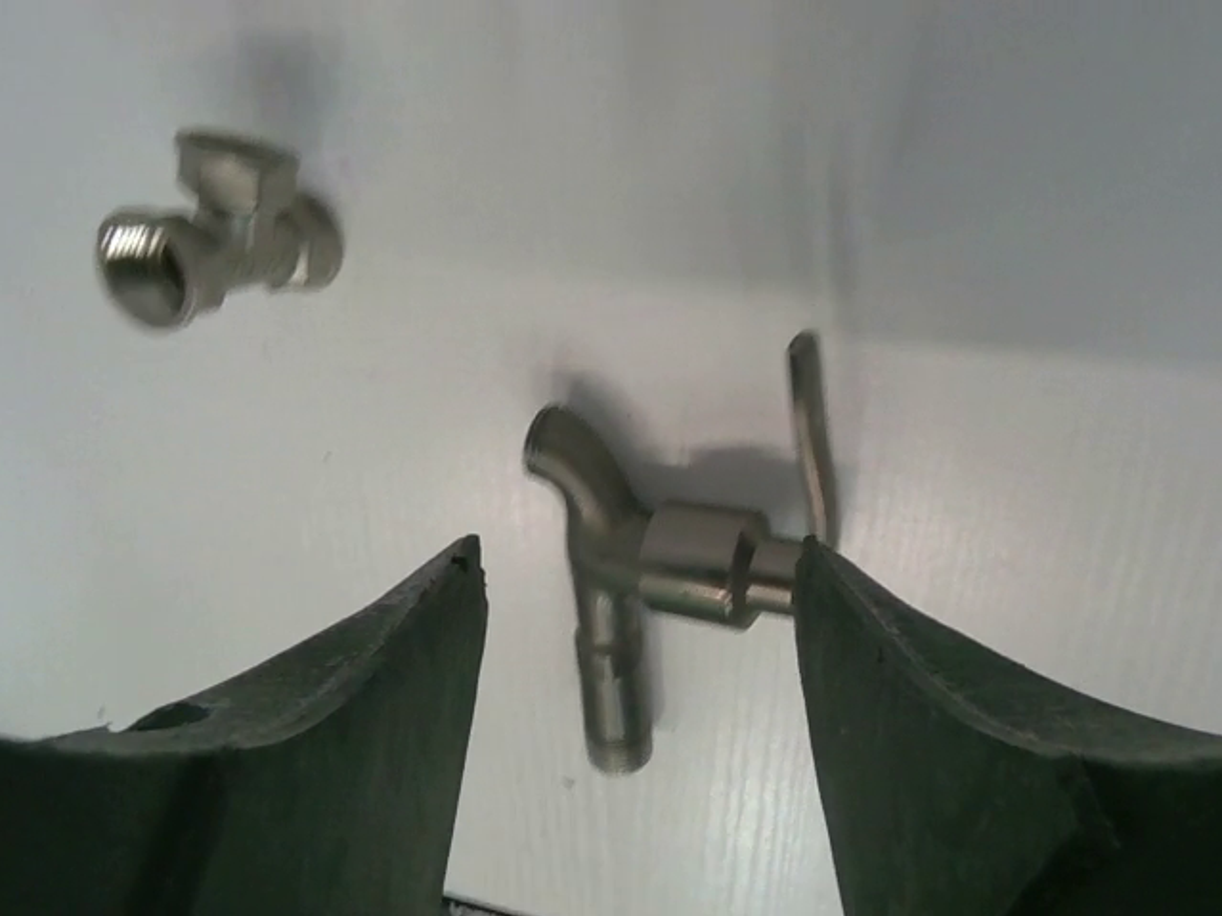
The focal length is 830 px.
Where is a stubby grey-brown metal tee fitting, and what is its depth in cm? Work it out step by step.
Position in the image: (257, 238)
Endpoints: (185, 130), (230, 290)
Apparent size = sqrt((230 - 185)^2 + (290 - 130)^2) = 166 px
Real size ≈ 3.6 cm
Depth = focal length * real size / apparent size = 830 * 3.6 / 166 = 18.0 cm
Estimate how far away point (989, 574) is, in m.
0.203
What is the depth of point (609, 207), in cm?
19.5
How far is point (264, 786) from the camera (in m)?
0.061
